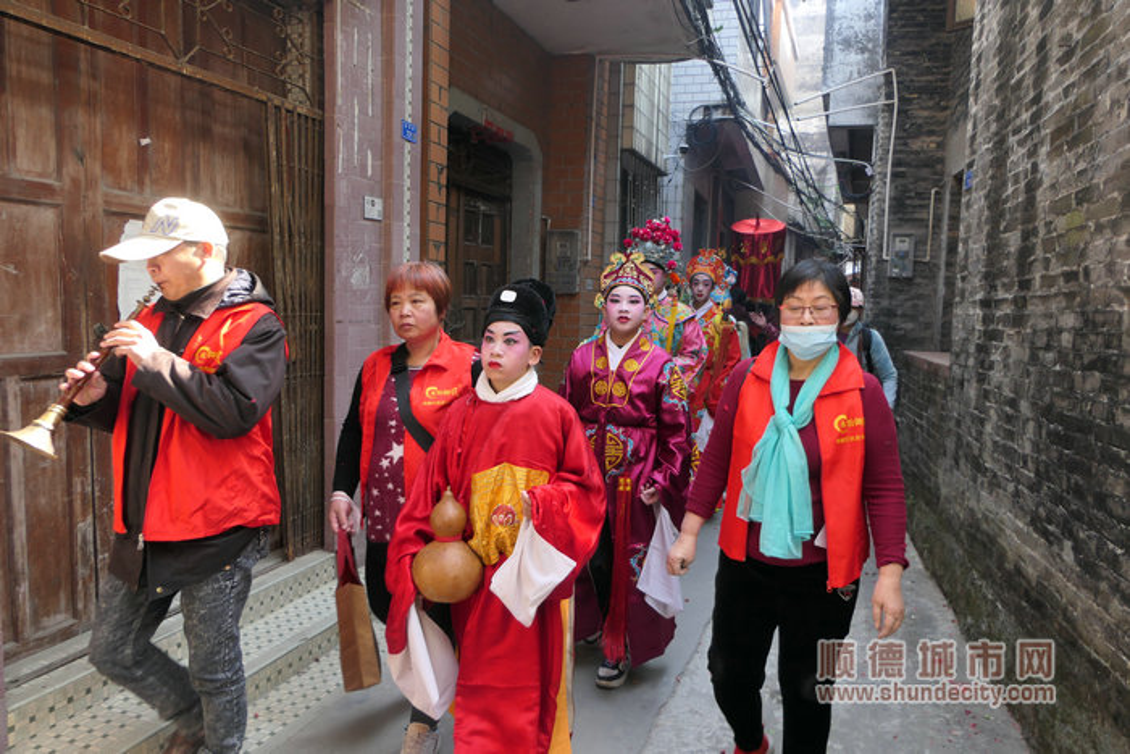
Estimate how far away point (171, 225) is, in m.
1.708
